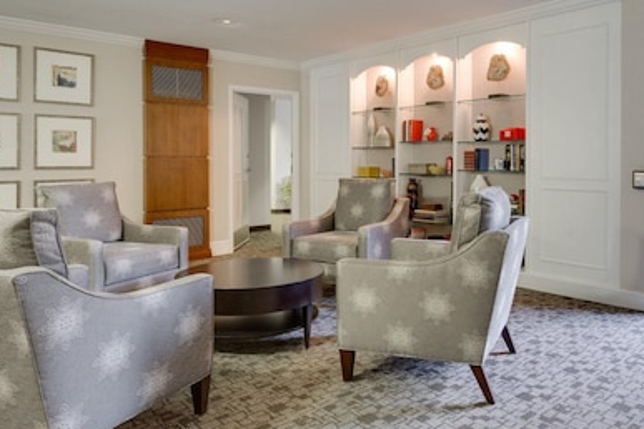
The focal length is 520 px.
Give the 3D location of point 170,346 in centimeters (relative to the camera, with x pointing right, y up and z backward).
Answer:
(-61, -54, -232)

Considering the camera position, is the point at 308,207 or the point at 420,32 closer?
the point at 420,32

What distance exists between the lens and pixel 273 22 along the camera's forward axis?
213 inches

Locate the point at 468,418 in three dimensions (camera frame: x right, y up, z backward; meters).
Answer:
(0.70, -0.96, -2.47)

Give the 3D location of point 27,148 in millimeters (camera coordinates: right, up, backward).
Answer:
(-3029, 708, -5884)

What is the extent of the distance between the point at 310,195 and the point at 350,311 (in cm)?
481

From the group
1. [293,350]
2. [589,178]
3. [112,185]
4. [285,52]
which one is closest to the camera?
[293,350]

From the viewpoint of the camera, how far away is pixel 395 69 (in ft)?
20.1

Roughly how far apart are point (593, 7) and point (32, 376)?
458cm

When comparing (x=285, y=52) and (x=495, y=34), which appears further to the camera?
(x=285, y=52)

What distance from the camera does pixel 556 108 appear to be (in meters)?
4.50

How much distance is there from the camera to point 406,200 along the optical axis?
201 inches

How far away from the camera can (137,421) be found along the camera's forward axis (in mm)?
2644

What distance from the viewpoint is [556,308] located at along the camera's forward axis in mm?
4181

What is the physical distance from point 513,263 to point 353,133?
4295 mm

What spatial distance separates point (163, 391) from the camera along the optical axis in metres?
2.32

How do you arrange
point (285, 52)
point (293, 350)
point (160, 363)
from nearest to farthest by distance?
point (160, 363)
point (293, 350)
point (285, 52)

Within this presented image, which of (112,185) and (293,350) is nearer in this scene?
(293,350)

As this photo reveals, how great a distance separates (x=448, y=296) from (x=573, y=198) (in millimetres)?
2568

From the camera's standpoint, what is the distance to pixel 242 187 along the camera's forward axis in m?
8.58

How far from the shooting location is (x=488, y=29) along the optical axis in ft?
16.4

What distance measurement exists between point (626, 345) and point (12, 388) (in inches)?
132

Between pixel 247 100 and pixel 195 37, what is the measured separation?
7.47 ft
